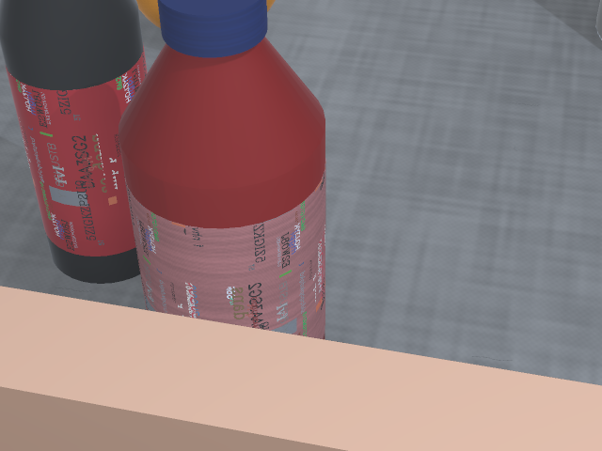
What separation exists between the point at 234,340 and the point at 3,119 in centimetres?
36.4

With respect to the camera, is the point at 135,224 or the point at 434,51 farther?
the point at 434,51

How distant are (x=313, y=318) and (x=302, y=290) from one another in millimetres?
20

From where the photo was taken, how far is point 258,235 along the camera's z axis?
308 mm

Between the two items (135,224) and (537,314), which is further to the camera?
(537,314)

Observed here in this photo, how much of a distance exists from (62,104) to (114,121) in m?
0.020

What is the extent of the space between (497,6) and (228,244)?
31.8cm

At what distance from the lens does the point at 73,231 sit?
1.302 feet

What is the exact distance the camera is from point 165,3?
0.280m

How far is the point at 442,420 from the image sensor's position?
6.02 inches

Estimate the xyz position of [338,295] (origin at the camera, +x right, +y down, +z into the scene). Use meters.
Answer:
(0.014, 0.027, 0.408)

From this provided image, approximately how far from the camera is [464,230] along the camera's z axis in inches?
17.11

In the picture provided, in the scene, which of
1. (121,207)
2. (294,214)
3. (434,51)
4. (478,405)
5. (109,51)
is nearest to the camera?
(478,405)

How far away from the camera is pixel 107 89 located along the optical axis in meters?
0.358

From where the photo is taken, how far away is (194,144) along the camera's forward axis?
29.2cm

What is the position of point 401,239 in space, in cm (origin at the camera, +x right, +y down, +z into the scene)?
(4.1, 0.6, 43.1)

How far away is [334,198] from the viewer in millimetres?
451
